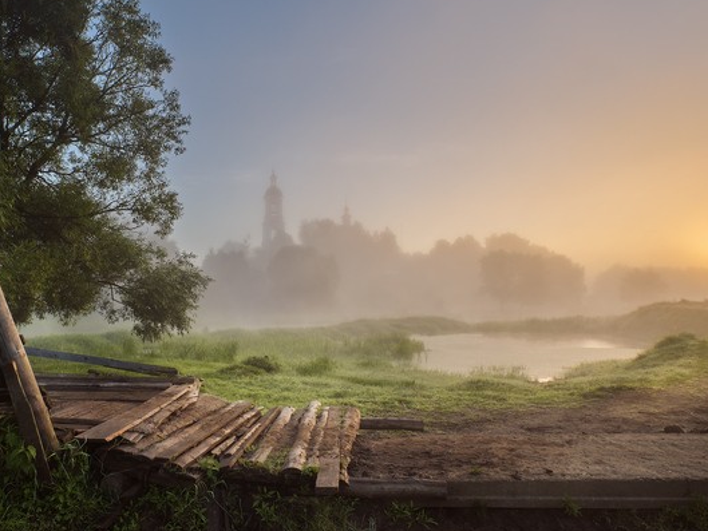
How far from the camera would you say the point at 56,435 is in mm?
5595

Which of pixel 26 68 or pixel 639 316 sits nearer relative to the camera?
pixel 26 68

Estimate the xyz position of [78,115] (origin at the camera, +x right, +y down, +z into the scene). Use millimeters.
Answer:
(-7897, -4267, 12261)

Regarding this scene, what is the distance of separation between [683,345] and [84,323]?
8209 cm

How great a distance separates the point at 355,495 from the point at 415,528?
80cm

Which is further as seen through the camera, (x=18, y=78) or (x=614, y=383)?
(x=614, y=383)

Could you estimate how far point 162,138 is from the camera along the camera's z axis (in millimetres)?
15017

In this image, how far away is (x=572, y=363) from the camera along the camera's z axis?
91.2 feet

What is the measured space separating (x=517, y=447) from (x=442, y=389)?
6.21 metres

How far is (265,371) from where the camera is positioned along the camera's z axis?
1581cm

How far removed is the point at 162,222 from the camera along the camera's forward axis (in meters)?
14.8

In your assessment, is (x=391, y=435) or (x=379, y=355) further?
(x=379, y=355)

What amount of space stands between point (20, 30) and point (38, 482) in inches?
523

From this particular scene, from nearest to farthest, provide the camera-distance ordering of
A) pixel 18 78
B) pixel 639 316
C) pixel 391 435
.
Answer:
1. pixel 391 435
2. pixel 18 78
3. pixel 639 316

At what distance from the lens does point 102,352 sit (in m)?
20.1

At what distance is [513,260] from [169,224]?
64.7 metres

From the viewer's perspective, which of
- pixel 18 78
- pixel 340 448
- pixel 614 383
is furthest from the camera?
pixel 614 383

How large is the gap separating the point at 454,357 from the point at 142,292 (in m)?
21.2

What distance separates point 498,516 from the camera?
18.9 feet

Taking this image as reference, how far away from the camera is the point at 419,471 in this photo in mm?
6411

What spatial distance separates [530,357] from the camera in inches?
1205

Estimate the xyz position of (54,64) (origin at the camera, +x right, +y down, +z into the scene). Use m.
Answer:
(-8.70, -5.79, 12.38)

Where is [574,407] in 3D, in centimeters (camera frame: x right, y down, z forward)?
(549, 359, 1187)
